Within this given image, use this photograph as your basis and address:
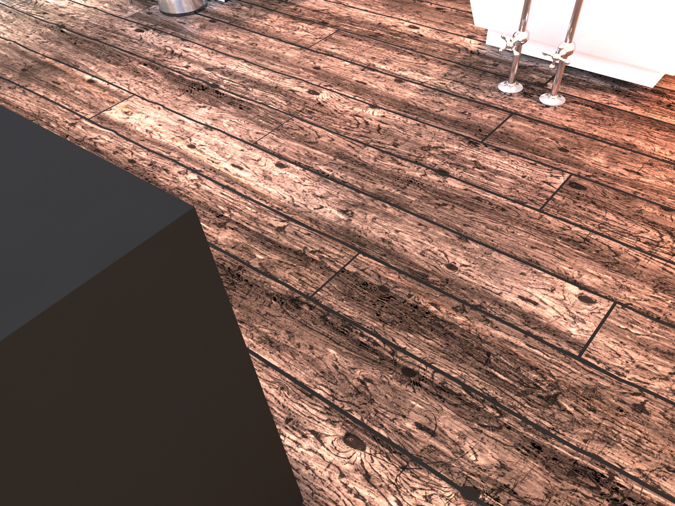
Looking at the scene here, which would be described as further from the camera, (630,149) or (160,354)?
(630,149)

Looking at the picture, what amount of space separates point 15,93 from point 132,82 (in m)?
0.45

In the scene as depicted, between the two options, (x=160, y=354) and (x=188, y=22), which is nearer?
(x=160, y=354)

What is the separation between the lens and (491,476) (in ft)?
3.74

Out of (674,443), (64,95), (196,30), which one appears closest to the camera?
(674,443)

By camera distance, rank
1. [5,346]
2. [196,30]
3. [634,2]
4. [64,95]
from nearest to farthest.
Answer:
[5,346], [634,2], [64,95], [196,30]

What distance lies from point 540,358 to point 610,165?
775 millimetres

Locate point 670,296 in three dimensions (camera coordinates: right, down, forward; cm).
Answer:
(80, 5, 140)

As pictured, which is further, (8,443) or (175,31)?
(175,31)

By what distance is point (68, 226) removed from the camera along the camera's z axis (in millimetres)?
454

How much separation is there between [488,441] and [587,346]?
337 mm

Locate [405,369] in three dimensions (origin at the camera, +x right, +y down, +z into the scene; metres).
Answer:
(0.15, 0.21, 1.30)

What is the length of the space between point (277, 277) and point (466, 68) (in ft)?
4.01

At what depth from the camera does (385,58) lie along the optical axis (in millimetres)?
2289

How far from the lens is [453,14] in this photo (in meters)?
2.53

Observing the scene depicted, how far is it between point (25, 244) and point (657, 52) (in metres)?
2.01

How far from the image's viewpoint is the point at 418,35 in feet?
7.90

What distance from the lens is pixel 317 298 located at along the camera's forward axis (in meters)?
1.46

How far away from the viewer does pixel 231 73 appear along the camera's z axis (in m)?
2.27

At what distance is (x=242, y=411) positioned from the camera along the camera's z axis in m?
0.72

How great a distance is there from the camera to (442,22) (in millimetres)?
2484

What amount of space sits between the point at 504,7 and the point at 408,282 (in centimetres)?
121

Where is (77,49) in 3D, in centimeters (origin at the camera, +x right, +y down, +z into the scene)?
(-111, -96, 249)
